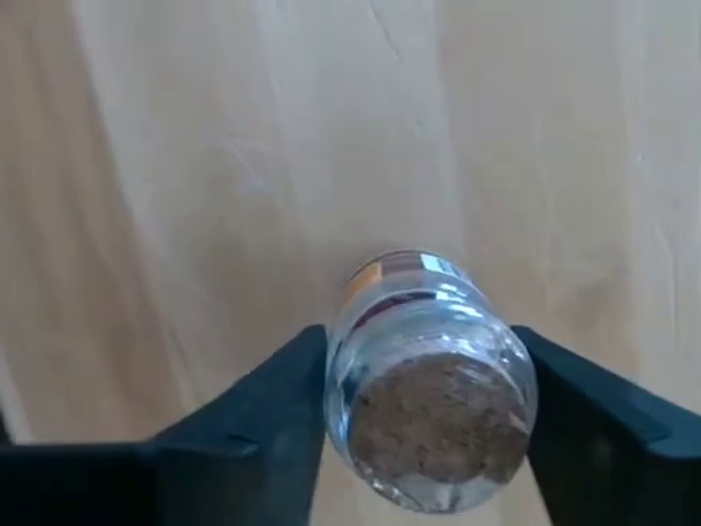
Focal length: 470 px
- Range to the spot at pixel column 173, row 21? Measure in cm. Answer in a sentence.
- The spot at pixel column 173, row 21 appears at a camera distance of 11.7 cm.
- From this vantage point, how far off is the spot at pixel column 568, row 211? Measure in cm. Answer in a sentence.
- From the lens, the spot at pixel column 568, row 211 is about 12.6 cm away.
- Between the spot at pixel column 181, row 146 and the spot at pixel column 422, row 320, which is nearer the lens? Answer in a sentence.
- Of the spot at pixel column 181, row 146 and the spot at pixel column 422, row 320, the one nearer the lens is the spot at pixel column 422, row 320.
- camera to the spot at pixel column 485, row 85 distance pls
Measure in cm. Answer in a sentence.
- The image puts the spot at pixel column 485, row 85 at a depth of 11.9 cm.
- depth of the spot at pixel column 127, row 43
Measure in cm. Answer in a sentence.
- Looking through the camera, the spot at pixel column 127, row 43 is about 11.8 cm away.
